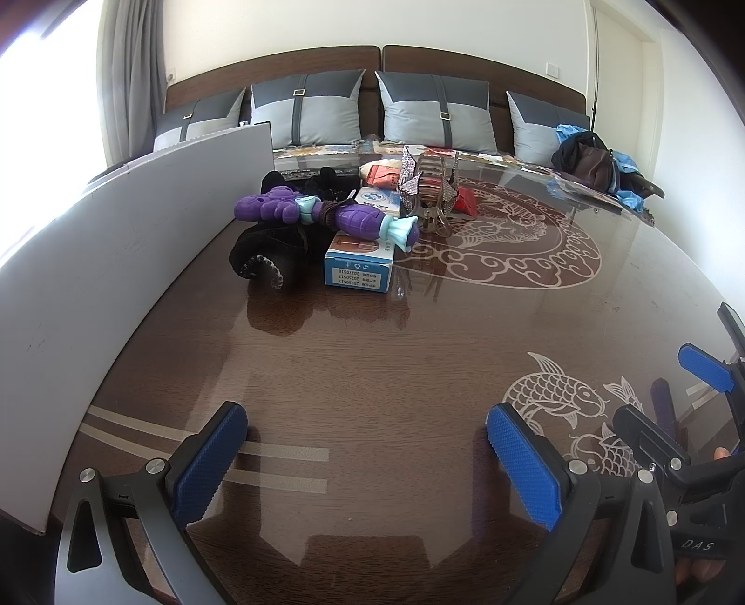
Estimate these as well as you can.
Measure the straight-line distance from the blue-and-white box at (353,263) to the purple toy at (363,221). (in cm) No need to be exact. 3 centimeters
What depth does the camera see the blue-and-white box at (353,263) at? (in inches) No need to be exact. 7 inches
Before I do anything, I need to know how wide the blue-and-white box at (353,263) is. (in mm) 41 millimeters
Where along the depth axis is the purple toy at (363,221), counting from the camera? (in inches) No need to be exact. 7 inches
